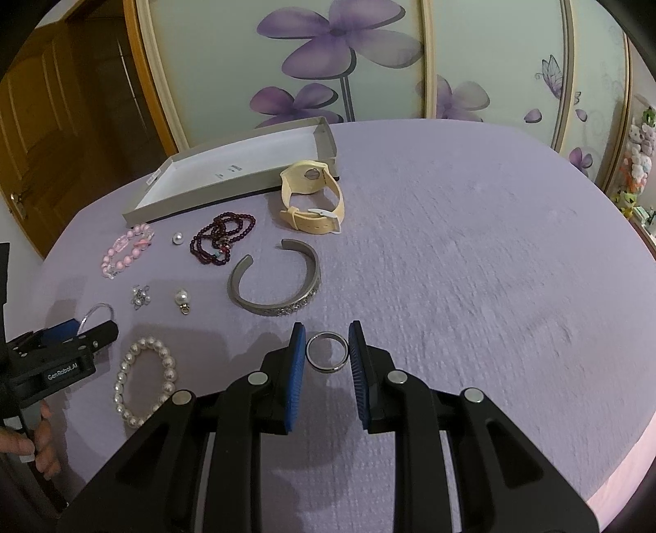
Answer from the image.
Give me the range from the camera to the spot at 370,349.
around 96 mm
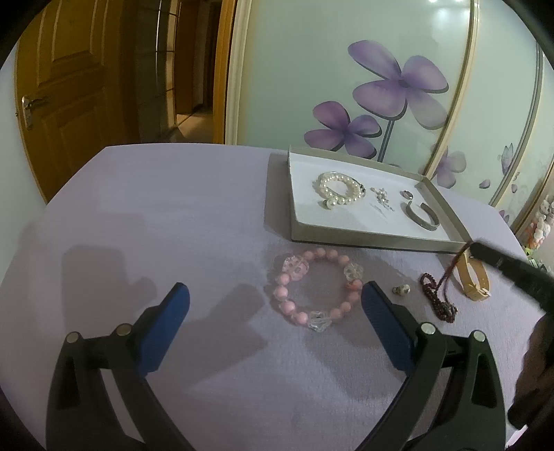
Give me the range from the camera to the spot at 199,61.
around 2320 mm
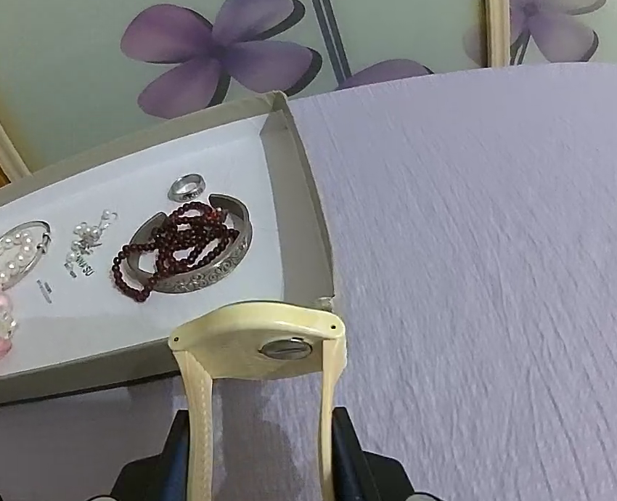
Give me the range from the camera to the spot at 143,141.
around 296 mm
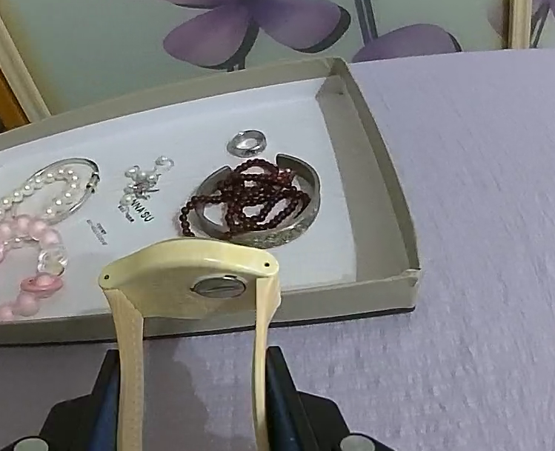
Give me the range from the camera to the spot at 118,294.
around 113 mm
